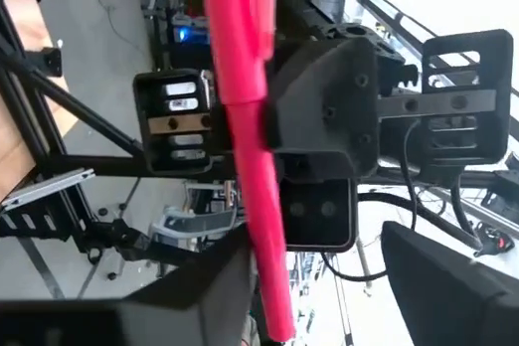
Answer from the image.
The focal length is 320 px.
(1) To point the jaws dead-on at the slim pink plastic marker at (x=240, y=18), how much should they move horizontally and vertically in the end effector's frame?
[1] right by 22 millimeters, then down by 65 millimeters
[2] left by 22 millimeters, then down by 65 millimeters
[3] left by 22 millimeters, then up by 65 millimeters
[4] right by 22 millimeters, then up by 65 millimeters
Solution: 3
